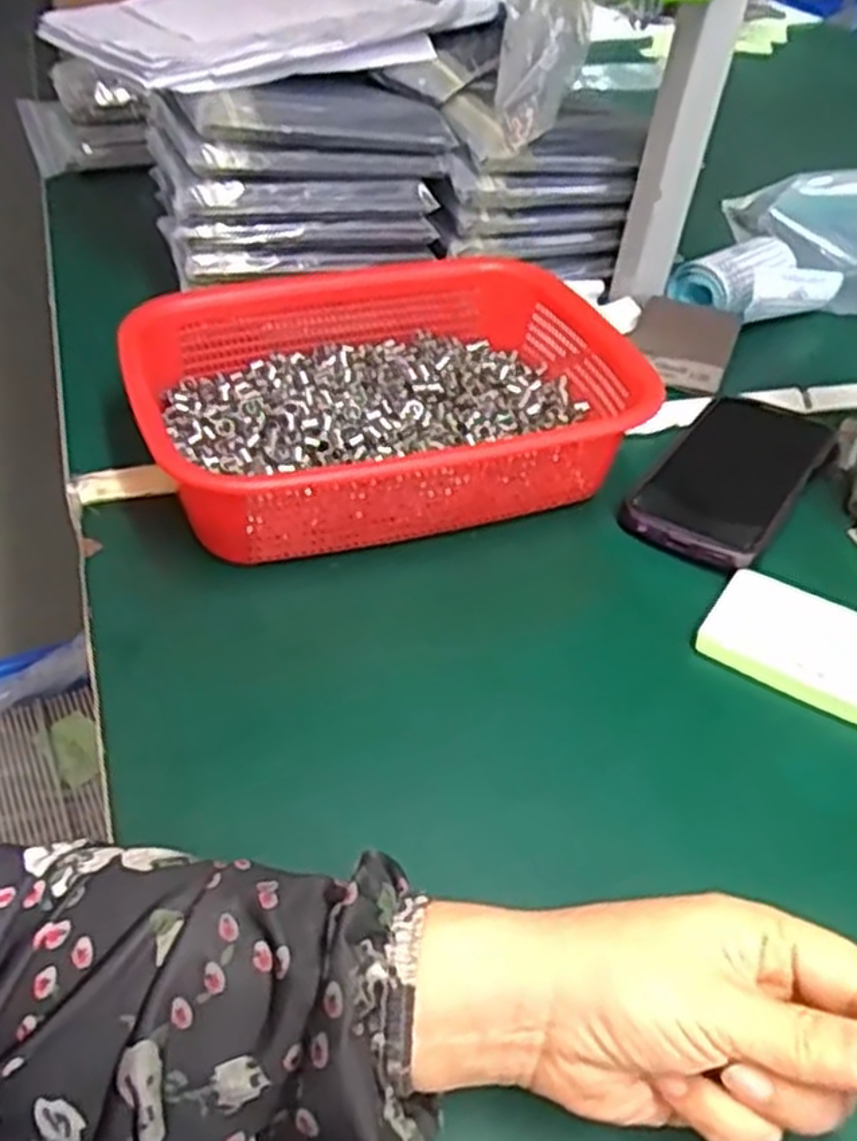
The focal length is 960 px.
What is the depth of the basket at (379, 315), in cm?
57.8
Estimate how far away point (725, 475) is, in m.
0.574
